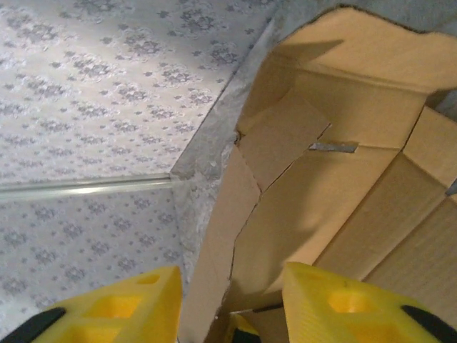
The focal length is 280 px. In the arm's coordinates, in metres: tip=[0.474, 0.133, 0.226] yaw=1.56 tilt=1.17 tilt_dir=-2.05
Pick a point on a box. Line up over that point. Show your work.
Box: at (335, 186)
Where the gripper would land: right of the image
Offset right in the image ~ -0.100 m
Offset up in the image ~ 0.020 m
Image right, in the arm's axes = (cos(yaw), sin(yaw)) = (cos(1.56), sin(1.56)) = (0.011, 1.000)
Image up, in the arm's axes = (-sin(yaw), cos(yaw)) = (-1.000, 0.011)
Move = offset right * image right + offset up * image up = -0.100 * (0.011, 1.000) + 0.020 * (-1.000, 0.011) = (-0.021, -0.100) m
New position = tip + move = (0.474, 0.133) + (-0.021, -0.100) = (0.453, 0.033) m
Length of the move = sqrt((-0.021)**2 + (-0.100)**2) = 0.102 m
Lined up already (within 0.02 m)? 0.102 >= 0.02, so no
